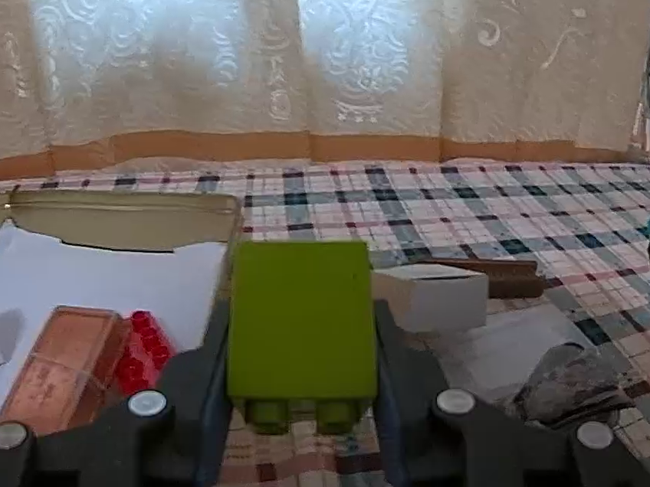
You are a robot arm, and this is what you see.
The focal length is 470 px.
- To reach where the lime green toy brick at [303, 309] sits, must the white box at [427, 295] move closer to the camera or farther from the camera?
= closer
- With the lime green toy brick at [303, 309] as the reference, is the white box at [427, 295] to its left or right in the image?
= right
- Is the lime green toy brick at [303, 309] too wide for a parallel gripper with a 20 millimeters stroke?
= Yes
